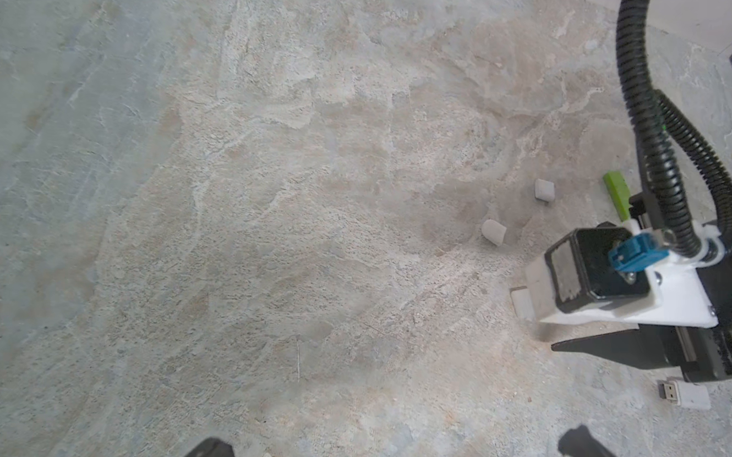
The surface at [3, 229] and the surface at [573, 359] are 37.1 centimetres apart.
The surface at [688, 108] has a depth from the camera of 44.9 centimetres.
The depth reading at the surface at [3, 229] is 21.9 centimetres.
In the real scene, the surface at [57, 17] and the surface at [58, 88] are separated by 5.6 centimetres, point to point.
